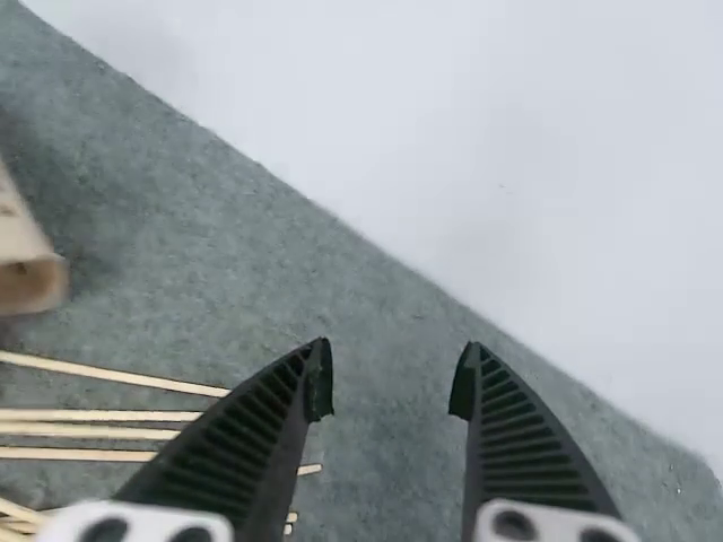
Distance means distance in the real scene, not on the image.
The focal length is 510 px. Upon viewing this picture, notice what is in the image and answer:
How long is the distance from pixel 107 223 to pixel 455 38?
0.275 m

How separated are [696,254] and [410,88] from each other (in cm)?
24.6

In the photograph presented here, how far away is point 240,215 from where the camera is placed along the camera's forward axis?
0.428m

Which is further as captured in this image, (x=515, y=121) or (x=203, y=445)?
(x=515, y=121)

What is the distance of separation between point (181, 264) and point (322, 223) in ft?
0.434

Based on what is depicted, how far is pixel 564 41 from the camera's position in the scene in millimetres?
311

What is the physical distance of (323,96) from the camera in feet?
1.347

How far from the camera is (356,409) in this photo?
0.390 meters

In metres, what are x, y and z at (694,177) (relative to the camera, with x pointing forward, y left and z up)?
(0.341, -0.225, 0.058)

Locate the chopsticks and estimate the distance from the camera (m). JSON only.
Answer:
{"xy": [103, 419], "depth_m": 0.315}

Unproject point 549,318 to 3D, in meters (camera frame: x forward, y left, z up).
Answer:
(0.496, -0.187, -0.052)

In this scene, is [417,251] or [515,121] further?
[417,251]

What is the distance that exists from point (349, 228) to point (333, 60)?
0.487ft

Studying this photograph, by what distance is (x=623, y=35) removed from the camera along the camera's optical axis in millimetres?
297

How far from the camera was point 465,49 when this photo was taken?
337mm

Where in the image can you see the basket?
[23, 272]

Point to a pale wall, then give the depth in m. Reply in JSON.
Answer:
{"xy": [475, 125], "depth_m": 0.381}

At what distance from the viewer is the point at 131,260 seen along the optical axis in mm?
370

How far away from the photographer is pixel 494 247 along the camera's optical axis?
1.510 feet

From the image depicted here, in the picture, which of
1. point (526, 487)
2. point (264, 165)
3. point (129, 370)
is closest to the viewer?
point (526, 487)
